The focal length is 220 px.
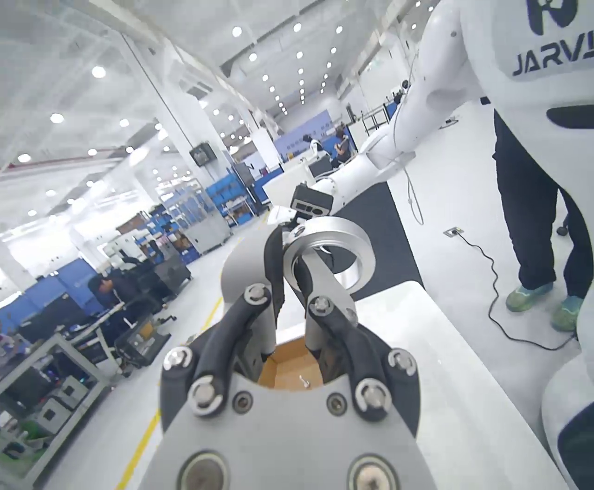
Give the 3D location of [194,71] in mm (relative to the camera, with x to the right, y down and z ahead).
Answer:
(-2273, -4191, 5060)

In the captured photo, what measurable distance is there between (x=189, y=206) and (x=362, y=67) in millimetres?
6404

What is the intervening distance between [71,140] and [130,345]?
6.080 metres

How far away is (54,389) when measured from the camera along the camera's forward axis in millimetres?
2031

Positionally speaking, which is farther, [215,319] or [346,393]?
[215,319]

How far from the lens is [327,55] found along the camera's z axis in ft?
21.101

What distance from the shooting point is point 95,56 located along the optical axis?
383.6 cm

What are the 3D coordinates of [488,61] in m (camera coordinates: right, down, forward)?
(0.159, -0.148, 0.158)

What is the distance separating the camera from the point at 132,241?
14.231 feet

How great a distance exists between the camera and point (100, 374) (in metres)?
2.421

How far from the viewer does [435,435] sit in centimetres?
34.5

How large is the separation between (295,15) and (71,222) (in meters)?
8.256

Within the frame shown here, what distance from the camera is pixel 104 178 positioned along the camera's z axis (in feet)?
21.122

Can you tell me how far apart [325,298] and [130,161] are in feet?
28.012

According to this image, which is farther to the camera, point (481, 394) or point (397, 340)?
point (397, 340)

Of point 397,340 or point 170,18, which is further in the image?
point 170,18

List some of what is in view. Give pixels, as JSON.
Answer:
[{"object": "ring", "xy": [330, 251]}]

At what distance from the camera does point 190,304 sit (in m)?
3.546
